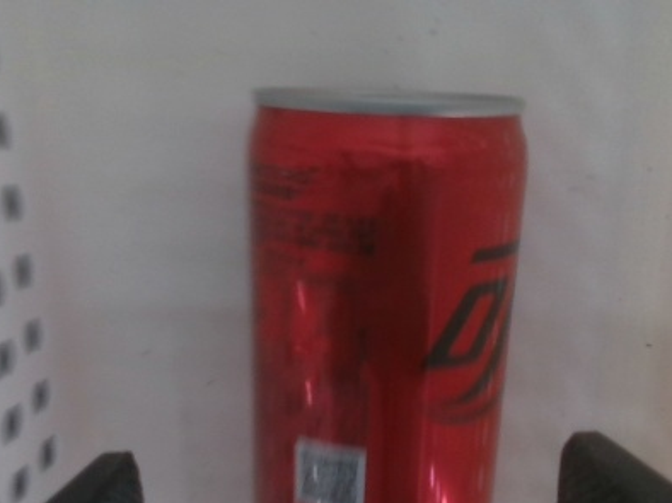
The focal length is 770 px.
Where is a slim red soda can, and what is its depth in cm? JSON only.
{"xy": [382, 341], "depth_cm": 15.6}
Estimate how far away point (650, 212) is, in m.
0.20
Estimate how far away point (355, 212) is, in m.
0.15
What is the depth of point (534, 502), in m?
0.22
